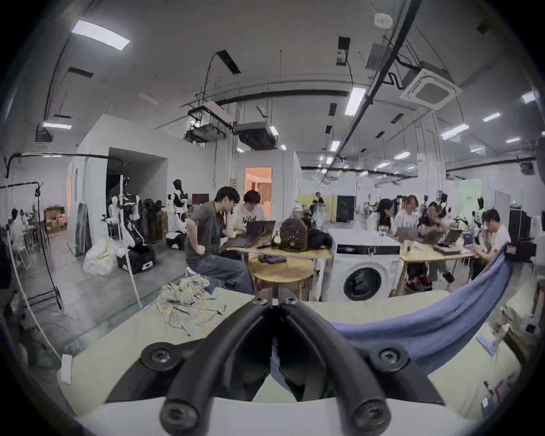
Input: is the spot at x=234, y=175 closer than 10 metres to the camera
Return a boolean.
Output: True
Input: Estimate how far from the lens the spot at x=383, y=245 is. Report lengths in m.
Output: 1.08 metres
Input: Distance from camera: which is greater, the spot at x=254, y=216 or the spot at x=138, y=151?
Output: The spot at x=138, y=151
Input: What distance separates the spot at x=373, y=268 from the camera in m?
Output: 1.12 metres
